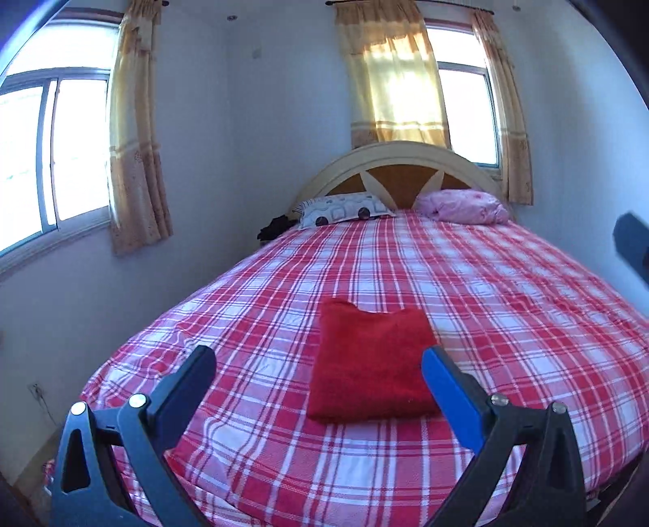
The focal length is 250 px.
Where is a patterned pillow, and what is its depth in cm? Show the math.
Pixel: (345, 209)
Edge pixels: (299, 214), (382, 202)
Size in the image = sqrt((382 - 299)^2 + (214 - 202)^2) = 84 px
Physical size: about 54.3 cm
Depth = focal length * physical size / size in the image = 250 * 54.3 / 84 = 161.6 cm
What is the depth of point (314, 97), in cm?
168.4
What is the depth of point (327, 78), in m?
1.58
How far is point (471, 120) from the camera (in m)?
1.45
